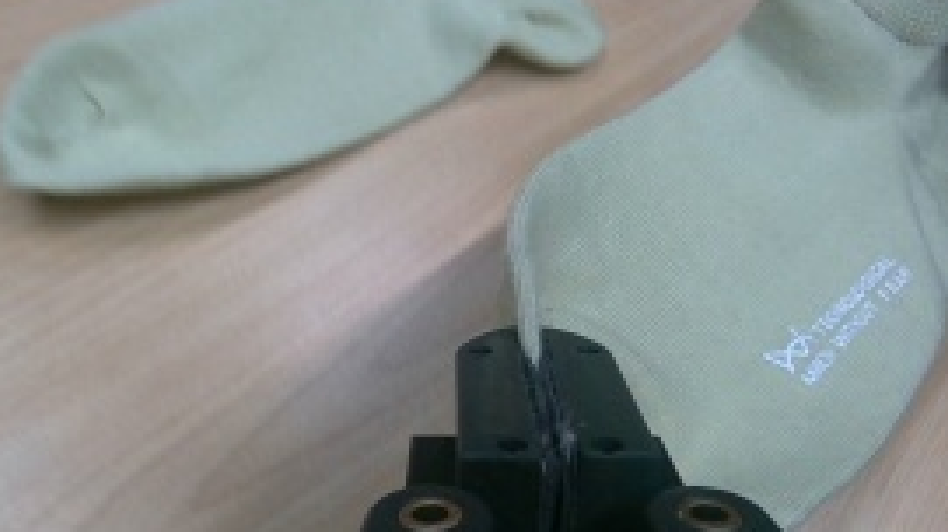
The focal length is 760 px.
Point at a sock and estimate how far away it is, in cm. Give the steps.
Location: (757, 229)
Edges: (666, 93), (945, 315)
Apparent size = sqrt((945 - 666)^2 + (315 - 93)^2) = 357 px
True size ≈ 7.4 cm
Depth = focal length * true size / apparent size = 760 * 7.4 / 357 = 15.8 cm
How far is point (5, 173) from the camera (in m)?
0.17
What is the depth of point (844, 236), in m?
0.16
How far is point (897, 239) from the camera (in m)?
0.16
